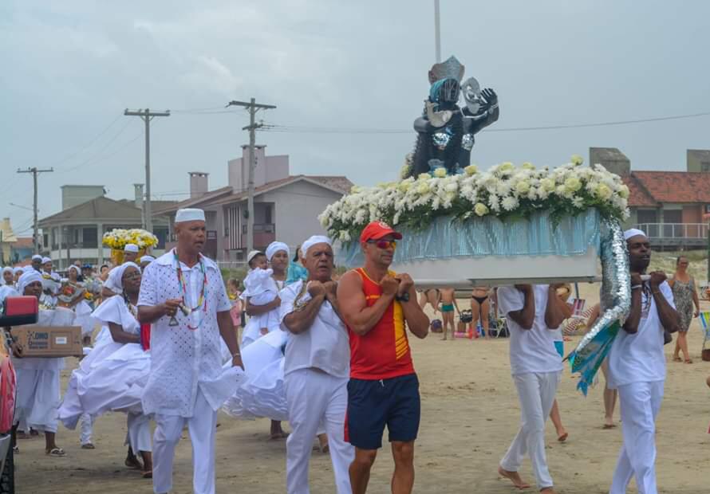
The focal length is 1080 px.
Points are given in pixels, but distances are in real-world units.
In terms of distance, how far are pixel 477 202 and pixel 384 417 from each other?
1631mm

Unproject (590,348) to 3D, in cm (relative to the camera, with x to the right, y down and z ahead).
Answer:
(173, 75, 793)

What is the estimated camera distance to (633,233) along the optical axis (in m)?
8.07

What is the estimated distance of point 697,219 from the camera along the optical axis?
67375mm

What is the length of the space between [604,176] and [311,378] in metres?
2.48

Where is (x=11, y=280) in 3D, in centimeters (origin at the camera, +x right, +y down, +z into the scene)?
(-644, 64, 2031)

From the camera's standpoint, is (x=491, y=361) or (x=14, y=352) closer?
(x=14, y=352)

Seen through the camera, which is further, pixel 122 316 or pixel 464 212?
pixel 122 316

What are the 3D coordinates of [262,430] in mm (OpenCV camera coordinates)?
(-1111, 2199, 12945)

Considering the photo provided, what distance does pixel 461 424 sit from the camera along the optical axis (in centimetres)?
1299

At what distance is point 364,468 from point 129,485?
10.6 feet

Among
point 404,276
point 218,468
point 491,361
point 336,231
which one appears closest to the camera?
point 404,276

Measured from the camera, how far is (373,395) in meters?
7.03

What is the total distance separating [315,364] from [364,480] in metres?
0.89

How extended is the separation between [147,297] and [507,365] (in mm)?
13590

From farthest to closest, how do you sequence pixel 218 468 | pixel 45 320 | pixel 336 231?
pixel 45 320 → pixel 218 468 → pixel 336 231

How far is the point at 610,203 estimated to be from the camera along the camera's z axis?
7492 mm

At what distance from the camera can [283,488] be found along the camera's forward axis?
922 centimetres

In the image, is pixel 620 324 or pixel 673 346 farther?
pixel 673 346

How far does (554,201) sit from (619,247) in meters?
0.60

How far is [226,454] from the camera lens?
11.2 meters

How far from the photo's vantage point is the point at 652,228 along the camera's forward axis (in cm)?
6575

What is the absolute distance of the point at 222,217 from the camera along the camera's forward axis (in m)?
68.6
